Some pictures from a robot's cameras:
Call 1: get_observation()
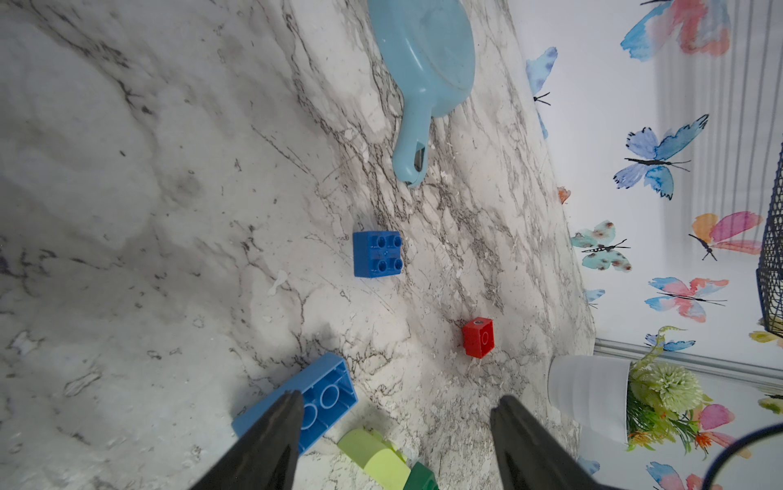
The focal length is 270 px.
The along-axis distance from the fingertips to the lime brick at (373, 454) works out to four centimetres.
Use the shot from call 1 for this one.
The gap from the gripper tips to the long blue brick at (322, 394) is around nine centimetres.
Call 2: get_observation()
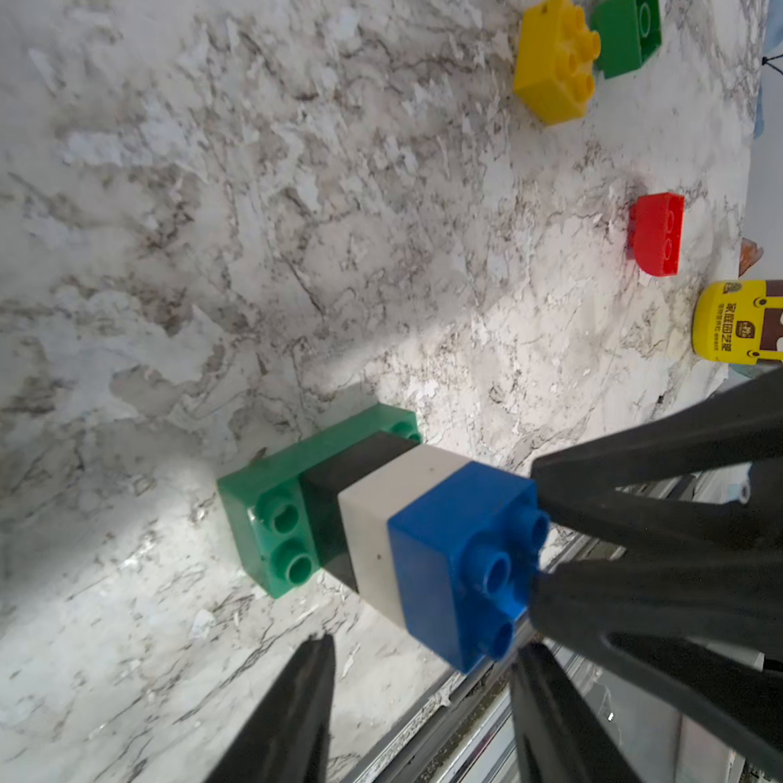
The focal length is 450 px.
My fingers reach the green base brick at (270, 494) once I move four centimetres to the left, one centimetre up and four centimetres forward.
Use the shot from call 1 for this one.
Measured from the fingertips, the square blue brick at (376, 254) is eleven centimetres away.
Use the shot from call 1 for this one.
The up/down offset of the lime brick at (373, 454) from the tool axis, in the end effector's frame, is ten centimetres down.
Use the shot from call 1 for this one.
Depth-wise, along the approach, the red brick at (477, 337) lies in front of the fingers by sixteen centimetres.
